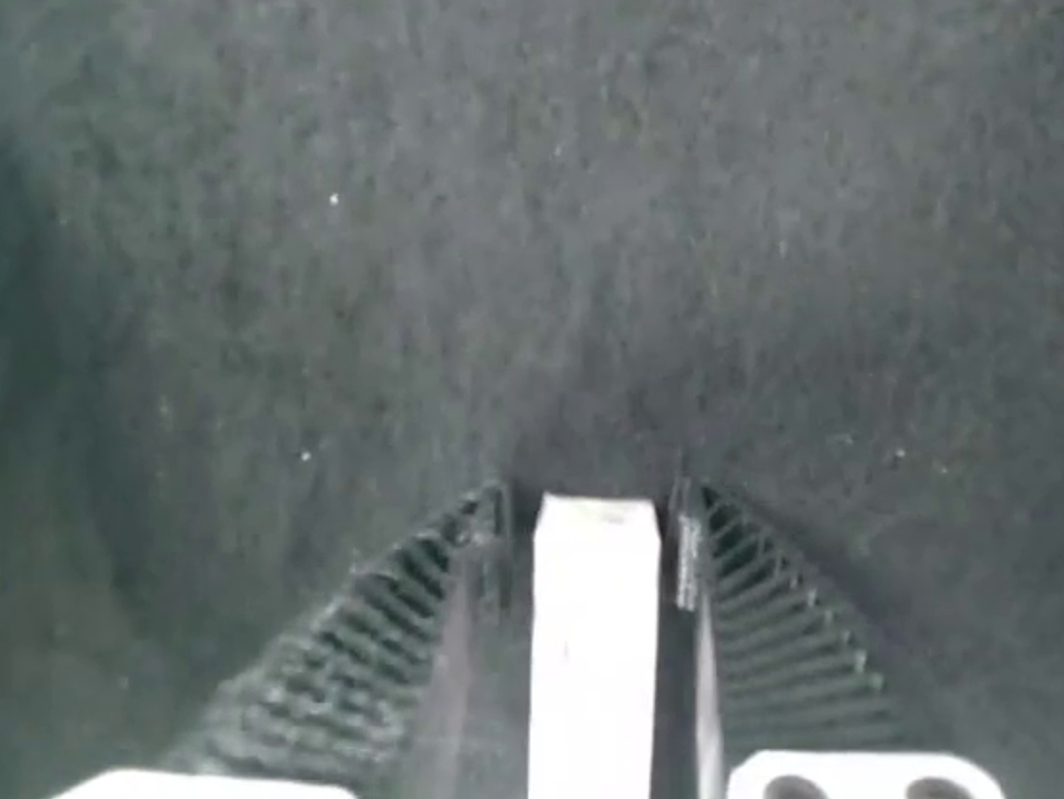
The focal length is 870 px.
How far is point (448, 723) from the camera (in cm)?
9.8
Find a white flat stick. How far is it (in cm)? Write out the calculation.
Pixel: (594, 680)
Edge pixels: (531, 682), (656, 686)
Size in pixels = √((656 - 531)² + (686 - 682)²) = 125 px
Real size ≈ 1.7 cm
Depth = focal length × real size / size in pixels = 870 × 1.7 / 125 = 11.8 cm
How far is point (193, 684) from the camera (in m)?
0.147
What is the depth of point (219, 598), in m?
0.143
